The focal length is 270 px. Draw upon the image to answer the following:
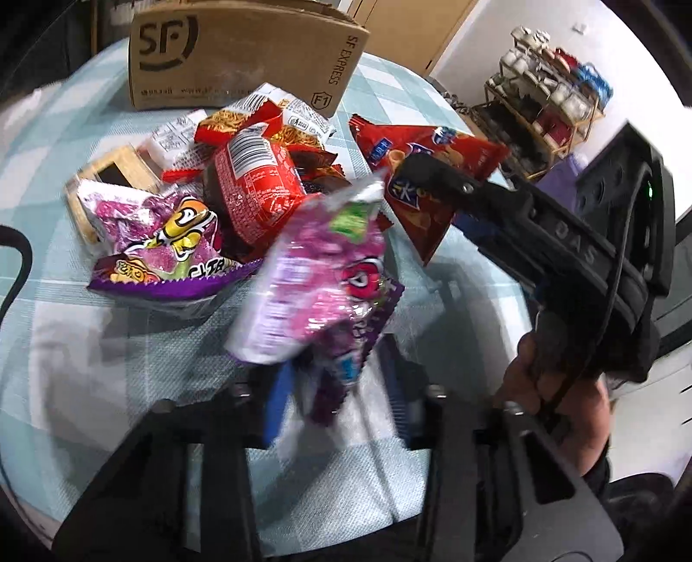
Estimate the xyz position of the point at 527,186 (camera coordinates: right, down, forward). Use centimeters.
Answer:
(10.4, -4.7, 11.6)

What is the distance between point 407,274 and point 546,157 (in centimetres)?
219.2

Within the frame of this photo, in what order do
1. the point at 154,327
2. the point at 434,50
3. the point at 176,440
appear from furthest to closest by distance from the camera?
1. the point at 434,50
2. the point at 154,327
3. the point at 176,440

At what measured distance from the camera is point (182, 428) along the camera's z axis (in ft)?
0.188

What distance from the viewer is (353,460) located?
0.149 m

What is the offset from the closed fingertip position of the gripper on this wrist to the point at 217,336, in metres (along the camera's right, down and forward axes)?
(-0.077, 0.007, 0.023)

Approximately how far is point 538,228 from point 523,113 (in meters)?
2.359

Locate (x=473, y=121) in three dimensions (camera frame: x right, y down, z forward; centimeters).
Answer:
(123.4, -137.7, 194.7)

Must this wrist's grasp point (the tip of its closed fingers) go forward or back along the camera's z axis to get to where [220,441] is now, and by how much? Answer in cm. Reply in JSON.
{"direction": "back", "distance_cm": 7.4}

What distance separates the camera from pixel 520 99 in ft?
5.002

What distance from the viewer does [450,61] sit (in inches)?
90.07

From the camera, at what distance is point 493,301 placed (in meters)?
0.260

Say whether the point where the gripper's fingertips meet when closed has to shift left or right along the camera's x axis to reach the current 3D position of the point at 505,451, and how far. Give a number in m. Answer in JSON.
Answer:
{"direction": "right", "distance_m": 0.048}

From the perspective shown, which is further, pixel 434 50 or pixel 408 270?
pixel 434 50

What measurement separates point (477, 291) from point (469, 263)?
32 mm

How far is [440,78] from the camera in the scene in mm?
2540

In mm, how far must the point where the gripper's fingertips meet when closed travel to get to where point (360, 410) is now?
72

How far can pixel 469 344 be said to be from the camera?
0.732ft

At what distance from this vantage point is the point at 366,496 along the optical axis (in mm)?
138

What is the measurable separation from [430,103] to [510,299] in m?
0.460

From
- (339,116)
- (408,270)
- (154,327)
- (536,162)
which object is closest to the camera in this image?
(154,327)

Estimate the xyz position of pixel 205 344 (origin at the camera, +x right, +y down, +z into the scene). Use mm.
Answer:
(-85, 47, 149)

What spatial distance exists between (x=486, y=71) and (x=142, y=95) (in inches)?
122.82

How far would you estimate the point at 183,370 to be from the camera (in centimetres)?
13.6

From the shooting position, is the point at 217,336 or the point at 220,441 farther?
the point at 217,336

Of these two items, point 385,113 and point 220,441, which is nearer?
point 220,441
